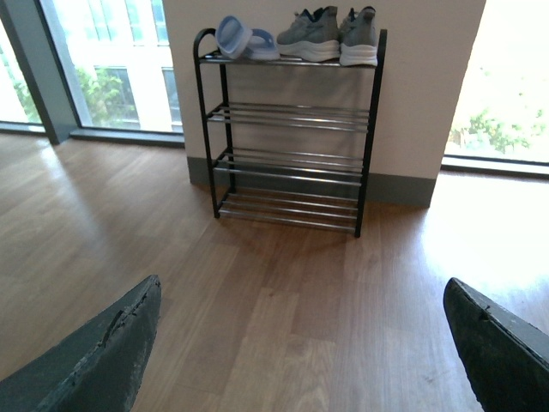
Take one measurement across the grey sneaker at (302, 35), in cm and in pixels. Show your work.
Actual size ≈ 15.3 cm
Endpoints: (277, 37), (337, 33)
Size in the image = √((337 − 277)² + (37 − 33)²) = 60 px
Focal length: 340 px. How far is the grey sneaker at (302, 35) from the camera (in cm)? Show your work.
Depth = focal length × actual size / size in the image = 340 × 15.3 / 60 = 86.7 cm
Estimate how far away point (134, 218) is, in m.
1.273
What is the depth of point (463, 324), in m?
0.090
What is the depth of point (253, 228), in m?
1.178
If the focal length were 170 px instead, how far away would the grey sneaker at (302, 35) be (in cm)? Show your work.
Depth = focal length × actual size / size in the image = 170 × 15.3 / 60 = 43.4 cm
